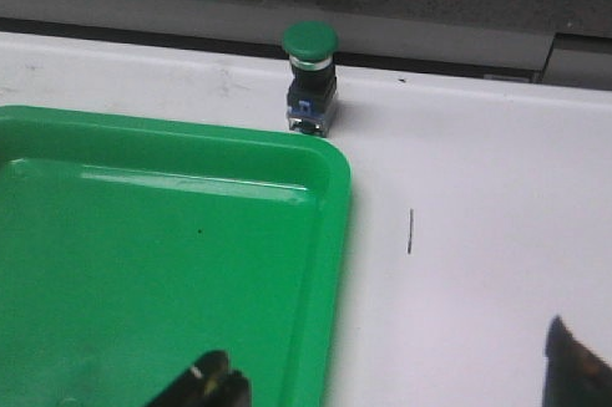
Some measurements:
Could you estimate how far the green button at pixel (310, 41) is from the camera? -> Close to 41.5 centimetres.
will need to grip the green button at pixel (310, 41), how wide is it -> 3.6 centimetres wide.
